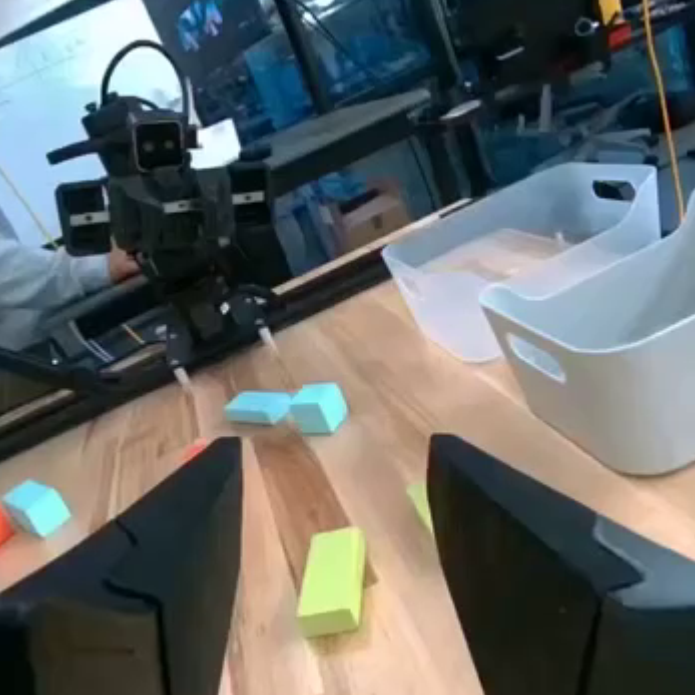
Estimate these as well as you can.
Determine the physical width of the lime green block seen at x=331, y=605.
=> 3.2 cm
